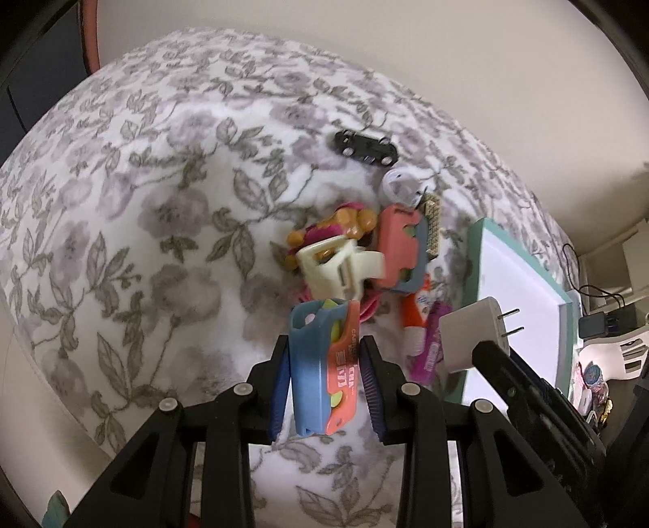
What's farther from the viewpoint: the purple packet at column 430, row 345 or the black toy car at column 365, row 148? Answer in a sentence.

Ranking the purple packet at column 430, row 345 and the black toy car at column 365, row 148 by depth, the farther comes out as the black toy car.

What depth does the camera see the grey floral blanket at column 162, row 228 at? Roughly is fine. Answer in a sentence.

The distance from the camera to the grey floral blanket at column 162, row 228 comes out to 180mm.

Tell me how far into the scene pixel column 300, row 456 sits, measured from the camera. Roughly is fine. Tell me briefly.

Pixel column 300, row 456 is at a depth of 154mm.

Looking at this photo, what's the depth of pixel column 275, row 483? Roughly is fine. Answer in a sentence.

The camera sees pixel column 275, row 483 at a depth of 141mm.

Let me know the depth of the orange tube at column 414, row 313. Roughly is fine. Answer in a sentence.

The z-distance from the camera to the orange tube at column 414, row 313 is 197mm.

I'd like to know which is nearer the camera: pixel column 166, row 94 or pixel column 261, row 273. Answer in a sentence.

Pixel column 166, row 94 and pixel column 261, row 273 differ in depth, and the closer of them is pixel column 261, row 273.

